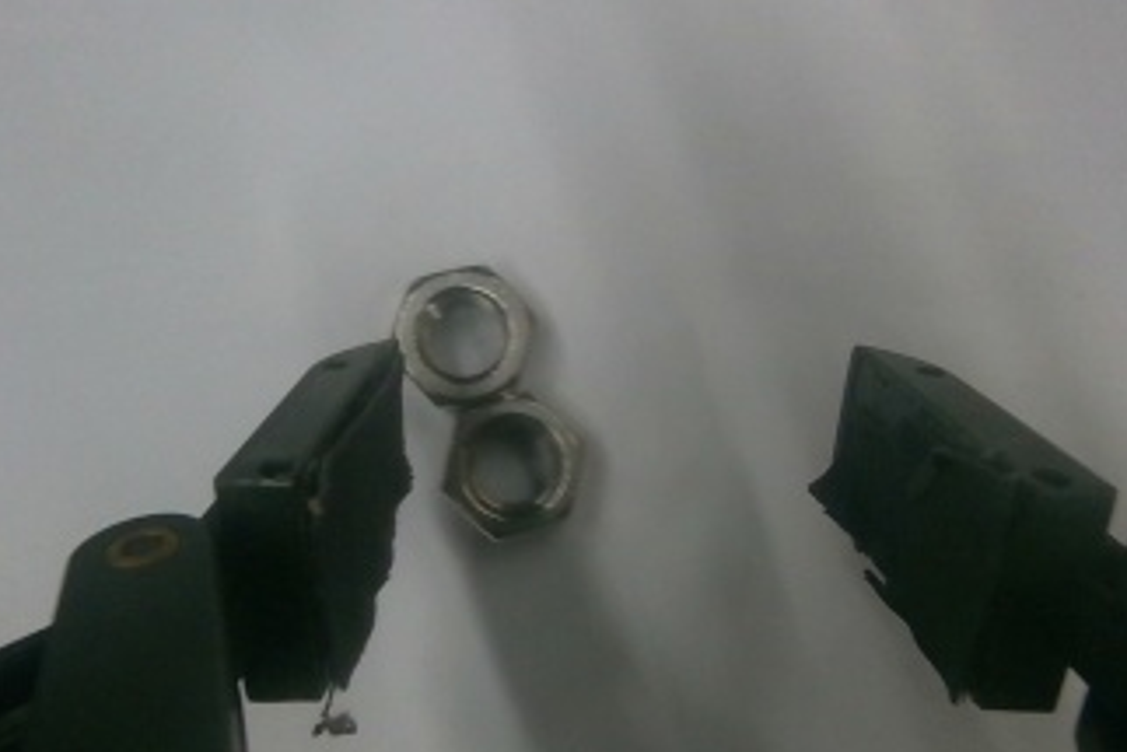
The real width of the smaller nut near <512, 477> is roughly 22 mm.
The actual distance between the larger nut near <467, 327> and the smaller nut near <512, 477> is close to 26 mm.
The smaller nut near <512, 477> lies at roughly 127 mm from the camera.
